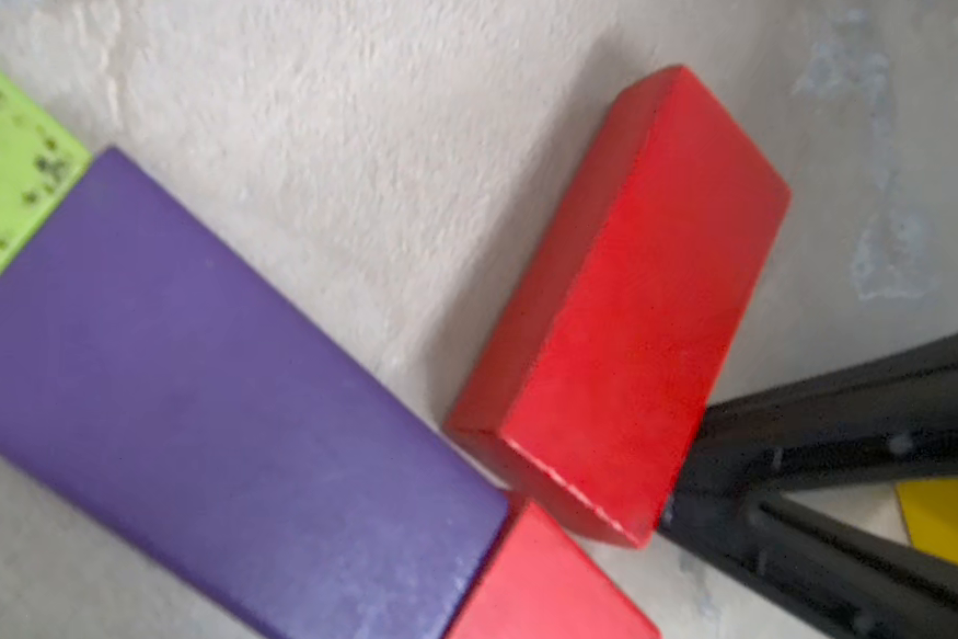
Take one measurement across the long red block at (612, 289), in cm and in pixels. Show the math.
Real size ≈ 3.3 cm
Edge pixels: (537, 250), (730, 352)
Size in pixels = √((730 − 537)² + (352 − 250)²) = 218 px
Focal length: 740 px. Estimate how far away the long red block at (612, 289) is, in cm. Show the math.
Distance from the camera = focal length × real size ÷ size in pixels = 740 × 3.3 ÷ 218 = 11.2 cm
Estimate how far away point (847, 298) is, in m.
0.144
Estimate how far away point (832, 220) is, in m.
0.143
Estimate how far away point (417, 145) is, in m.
0.102
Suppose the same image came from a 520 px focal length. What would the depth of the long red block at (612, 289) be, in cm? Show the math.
Distance from the camera = focal length × real size ÷ size in pixels = 520 × 3.3 ÷ 218 = 7.9 cm
